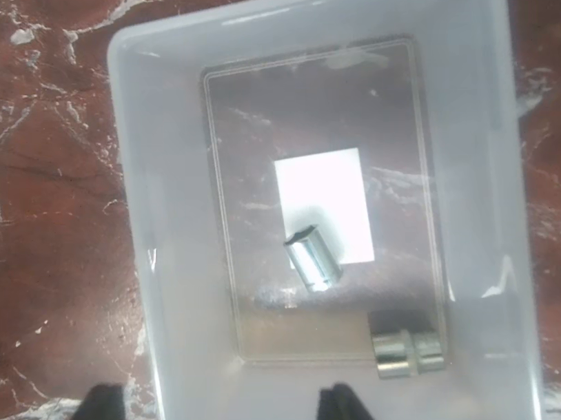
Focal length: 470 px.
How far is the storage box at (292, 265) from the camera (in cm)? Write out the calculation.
True span ≈ 10.9 cm
Edges: (142, 280), (528, 243)
Span in the image = √((528 − 142)² + (280 − 243)²) = 388 px
Depth = focal length × true span / span in the image = 470 × 10.9 / 388 = 13.2 cm
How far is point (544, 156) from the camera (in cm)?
18.0
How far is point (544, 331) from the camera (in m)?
0.185
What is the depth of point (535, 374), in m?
0.122
